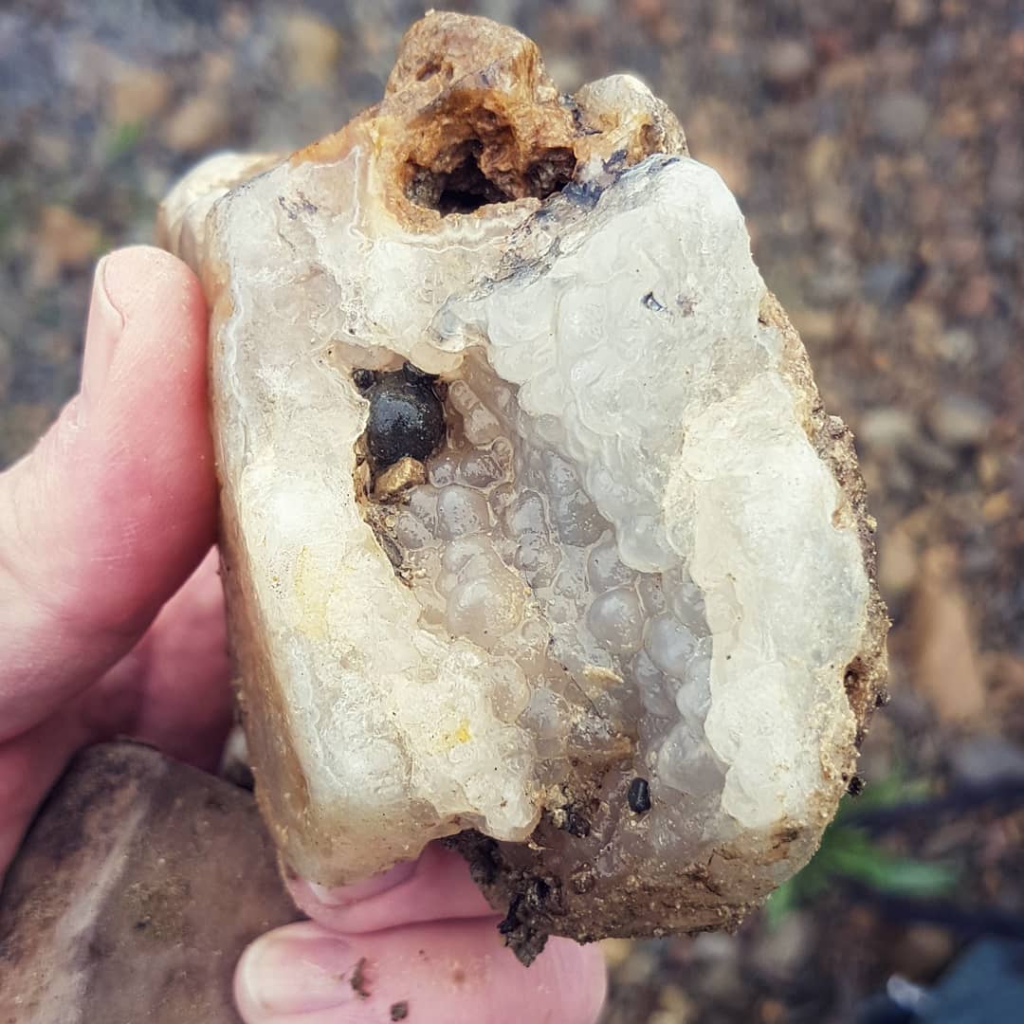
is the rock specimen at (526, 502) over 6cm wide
Yes.
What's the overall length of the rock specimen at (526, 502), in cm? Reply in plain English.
At full length, the rock specimen at (526, 502) measures close to 12.0cm.
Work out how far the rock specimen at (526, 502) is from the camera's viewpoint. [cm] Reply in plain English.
The rock specimen at (526, 502) appears at a camera distance of 21.8cm.
